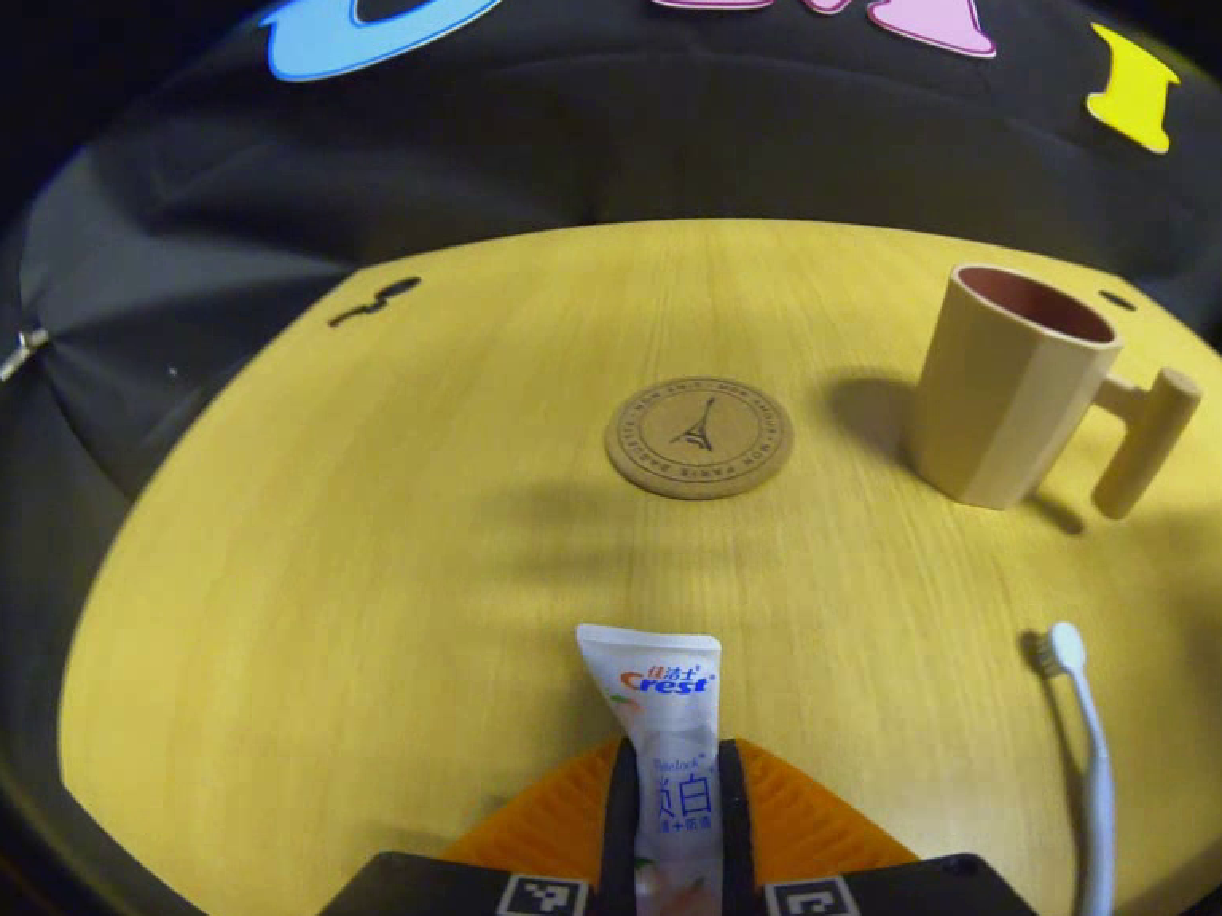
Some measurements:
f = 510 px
Q: Suppose the image is rotated 180 degrees. Which of the toothpaste or the cup would end up nearer the top edge?
A: The toothpaste.
Q: A curtain is raised over the photo from its bottom edge. Which of the toothpaste or the cup gets covered first?
A: The toothpaste.
Q: If the toothpaste is towed to the right on screen, is it being pulled toward the cup?
A: Yes.
Q: Cropping steadily from the left border, which object starts losing pixels first: the cup or the toothpaste?
A: The toothpaste.
